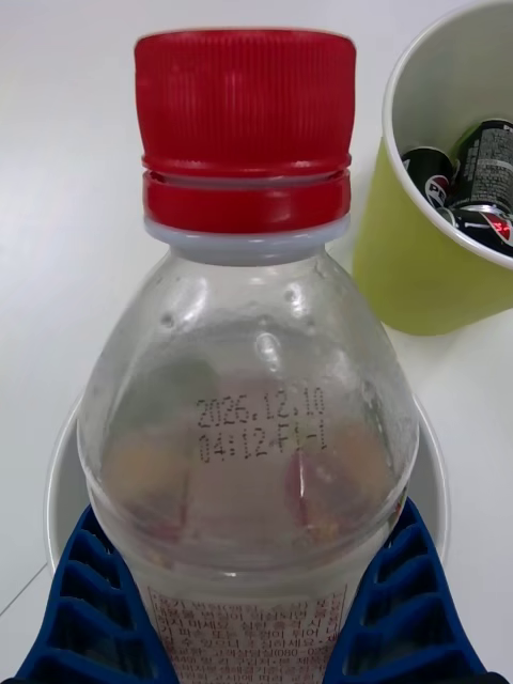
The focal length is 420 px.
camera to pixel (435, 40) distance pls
About 28.5 centimeters
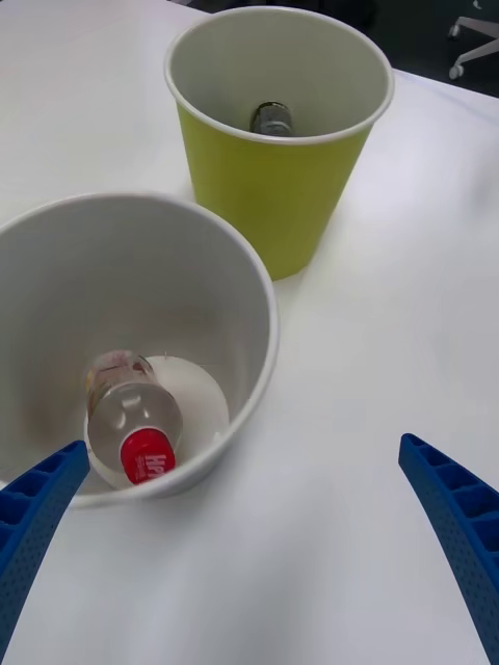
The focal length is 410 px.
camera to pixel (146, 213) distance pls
About 29.6 centimeters
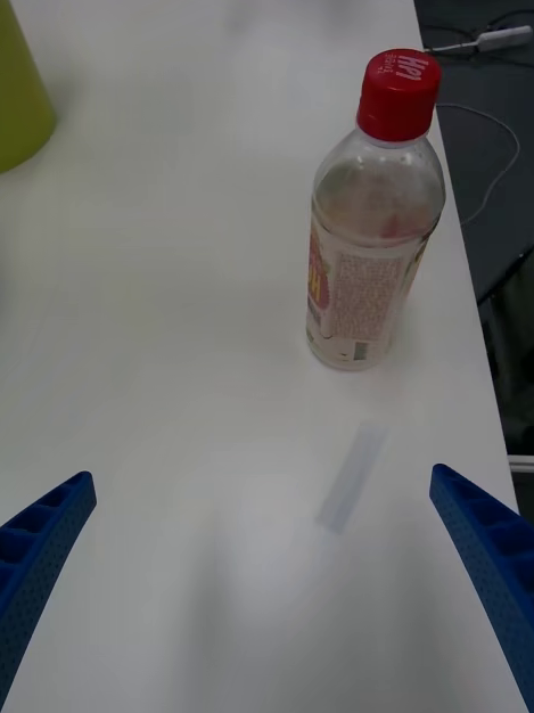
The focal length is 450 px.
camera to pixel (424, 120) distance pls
About 18.4 centimeters
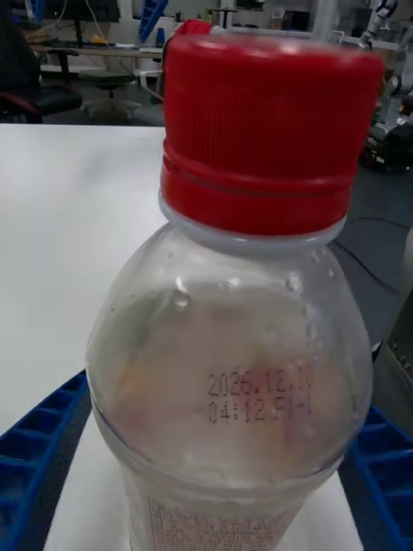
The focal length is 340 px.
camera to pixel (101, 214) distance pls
About 42.5 centimeters
